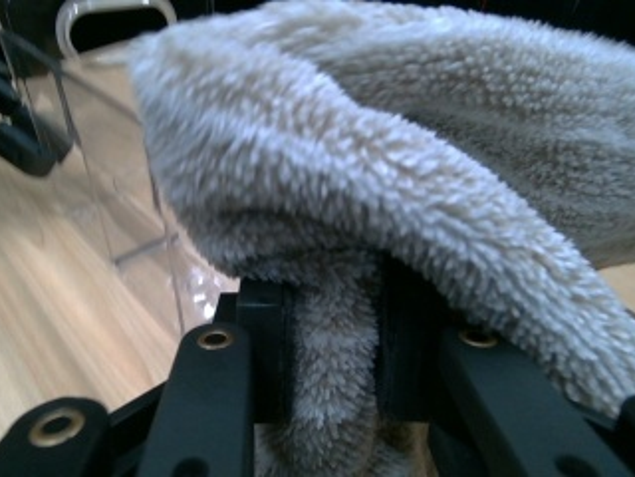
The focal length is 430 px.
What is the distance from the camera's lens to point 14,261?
0.832 feet

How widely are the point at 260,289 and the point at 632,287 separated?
316 millimetres

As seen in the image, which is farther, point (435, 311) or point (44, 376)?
point (44, 376)

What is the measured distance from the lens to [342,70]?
76 mm

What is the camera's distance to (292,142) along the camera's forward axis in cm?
6.6

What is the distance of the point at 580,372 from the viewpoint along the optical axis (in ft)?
0.223

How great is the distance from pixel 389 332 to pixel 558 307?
2.6cm

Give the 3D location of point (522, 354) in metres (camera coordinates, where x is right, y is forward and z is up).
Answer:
(0.031, 0.067, -0.017)

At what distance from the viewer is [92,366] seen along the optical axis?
0.675 ft

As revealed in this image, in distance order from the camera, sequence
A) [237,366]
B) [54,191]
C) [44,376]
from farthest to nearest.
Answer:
[54,191] > [44,376] > [237,366]

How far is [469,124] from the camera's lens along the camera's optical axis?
83 millimetres

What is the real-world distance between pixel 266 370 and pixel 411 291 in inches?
1.12

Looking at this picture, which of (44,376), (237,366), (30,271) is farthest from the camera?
(30,271)

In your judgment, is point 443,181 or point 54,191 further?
point 54,191

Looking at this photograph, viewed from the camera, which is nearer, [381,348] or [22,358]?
[381,348]

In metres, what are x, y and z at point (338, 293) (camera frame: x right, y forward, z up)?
(0.004, 0.079, -0.010)

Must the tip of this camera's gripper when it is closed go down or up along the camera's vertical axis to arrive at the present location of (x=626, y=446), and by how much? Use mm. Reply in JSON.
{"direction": "down", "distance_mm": 20}

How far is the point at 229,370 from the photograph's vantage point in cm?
6.1

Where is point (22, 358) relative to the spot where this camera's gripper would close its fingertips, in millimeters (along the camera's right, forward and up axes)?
(-148, 91, -54)

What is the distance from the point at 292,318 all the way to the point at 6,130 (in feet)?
0.870

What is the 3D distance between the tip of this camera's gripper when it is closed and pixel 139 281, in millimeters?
176

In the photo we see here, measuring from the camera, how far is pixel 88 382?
199 mm

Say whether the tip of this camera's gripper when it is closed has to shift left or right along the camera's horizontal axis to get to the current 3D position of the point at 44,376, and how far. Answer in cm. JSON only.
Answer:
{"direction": "left", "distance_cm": 13.2}

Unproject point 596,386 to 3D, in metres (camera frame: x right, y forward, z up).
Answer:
(0.042, 0.068, -0.022)

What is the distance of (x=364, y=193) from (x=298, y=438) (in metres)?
0.047

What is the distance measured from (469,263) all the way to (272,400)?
40 millimetres

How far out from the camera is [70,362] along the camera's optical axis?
0.676 ft
